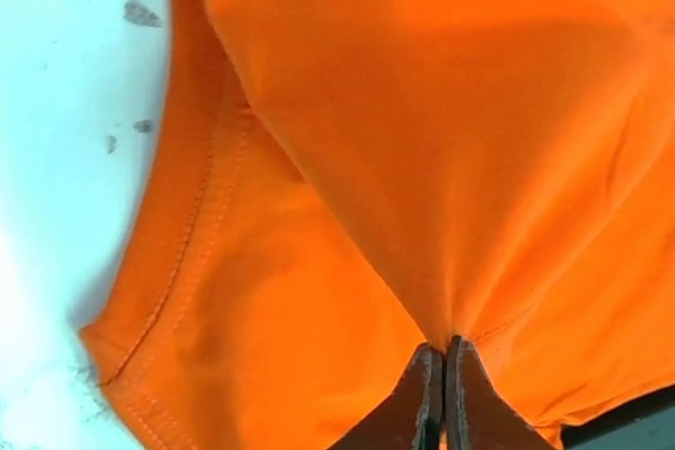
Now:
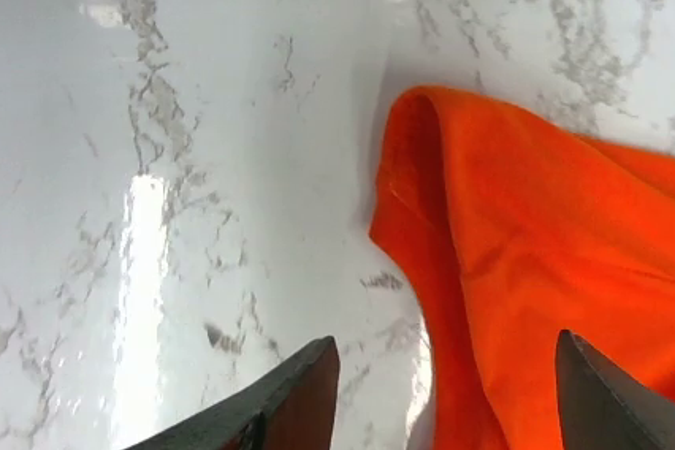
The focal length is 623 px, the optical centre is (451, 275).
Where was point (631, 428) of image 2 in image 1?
on the gripper
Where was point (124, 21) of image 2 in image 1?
out of view
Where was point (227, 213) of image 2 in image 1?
out of view
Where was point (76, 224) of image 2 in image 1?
out of view
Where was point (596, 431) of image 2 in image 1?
on the gripper
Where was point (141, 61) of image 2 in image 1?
out of view
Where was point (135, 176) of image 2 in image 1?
out of view
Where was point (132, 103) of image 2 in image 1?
out of view
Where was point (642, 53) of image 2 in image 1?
out of view
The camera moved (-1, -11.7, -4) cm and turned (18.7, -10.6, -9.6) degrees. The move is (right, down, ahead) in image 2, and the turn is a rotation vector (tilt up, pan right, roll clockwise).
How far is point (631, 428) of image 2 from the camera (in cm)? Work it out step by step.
In image 1: it moves with the camera, so can't triangulate
Estimated depth ≈ 9.1 cm
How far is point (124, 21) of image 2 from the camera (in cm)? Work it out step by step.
In image 1: out of view, so can't triangulate
Estimated depth ≈ 19.9 cm
